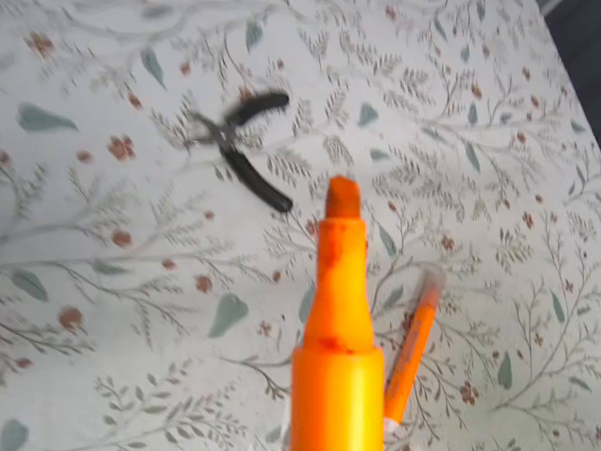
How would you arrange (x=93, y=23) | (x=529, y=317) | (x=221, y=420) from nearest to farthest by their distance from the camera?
(x=221, y=420) < (x=93, y=23) < (x=529, y=317)

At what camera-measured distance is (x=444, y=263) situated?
39.2cm

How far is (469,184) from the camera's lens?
0.447 meters

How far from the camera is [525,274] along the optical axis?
16.97 inches

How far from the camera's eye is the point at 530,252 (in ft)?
1.468

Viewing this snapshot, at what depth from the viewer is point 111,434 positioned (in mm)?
242

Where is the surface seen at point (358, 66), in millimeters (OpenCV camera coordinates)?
(59, -141, 441)

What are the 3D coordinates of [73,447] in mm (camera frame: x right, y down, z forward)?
(-119, 110, 233)

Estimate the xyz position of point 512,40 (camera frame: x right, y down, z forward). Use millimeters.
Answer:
(283, -225, 589)

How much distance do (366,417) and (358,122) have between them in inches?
14.46

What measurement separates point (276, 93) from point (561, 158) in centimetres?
38.3

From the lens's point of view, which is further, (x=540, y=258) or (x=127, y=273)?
(x=540, y=258)

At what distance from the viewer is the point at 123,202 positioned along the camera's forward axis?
296mm

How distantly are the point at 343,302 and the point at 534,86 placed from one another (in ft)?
2.005

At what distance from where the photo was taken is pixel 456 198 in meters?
0.429

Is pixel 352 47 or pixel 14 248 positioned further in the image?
pixel 352 47

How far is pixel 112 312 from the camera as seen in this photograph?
26.7cm

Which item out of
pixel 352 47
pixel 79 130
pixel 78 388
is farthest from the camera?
pixel 352 47

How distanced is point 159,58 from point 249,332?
0.201 m

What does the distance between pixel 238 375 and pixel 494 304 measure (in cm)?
25.2

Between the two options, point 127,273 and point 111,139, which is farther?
point 111,139

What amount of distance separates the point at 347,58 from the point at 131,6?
19.0cm

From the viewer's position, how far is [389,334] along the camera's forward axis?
339 millimetres
